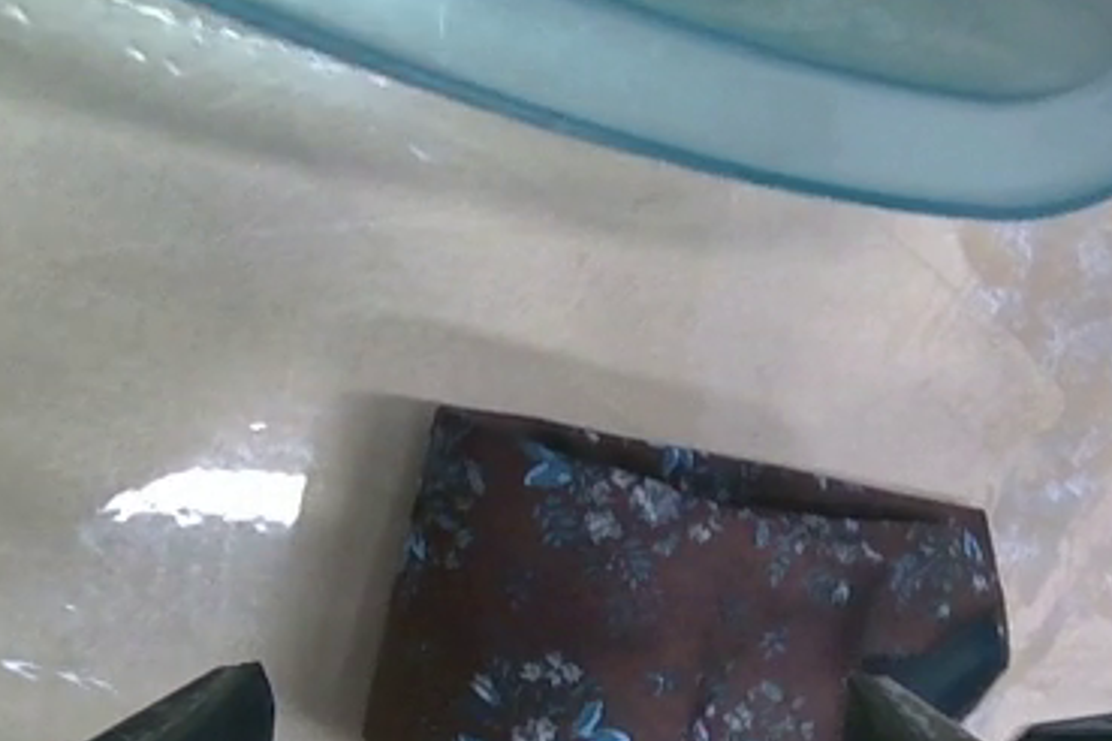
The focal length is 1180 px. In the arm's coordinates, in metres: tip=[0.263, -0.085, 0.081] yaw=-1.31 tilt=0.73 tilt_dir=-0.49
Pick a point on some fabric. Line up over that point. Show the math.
Fabric: at (628, 634)
Where the gripper would land: (402, 564)
Offset right in the picture ≈ 0.027 m
Offset up in the picture ≈ -0.008 m
Picture right, in the arm's axes = (cos(yaw), sin(yaw)) = (cos(-1.31), sin(-1.31)) = (0.258, -0.966)
Picture up, in the arm's axes = (-sin(yaw), cos(yaw)) = (0.966, 0.258)
Move = offset right × picture right + offset up × picture up = 0.027 × (0.258, -0.966) + (-0.008) × (0.966, 0.258) = (-0.001, -0.028) m
New position = tip + move = (0.263, -0.085) + (-0.001, -0.028) = (0.262, -0.113) m
Length of the move = √((-0.001)² + (-0.028)²) = 0.028 m
Already lined up (within 0.02 m)? 0.028 ≥ 0.02, so no
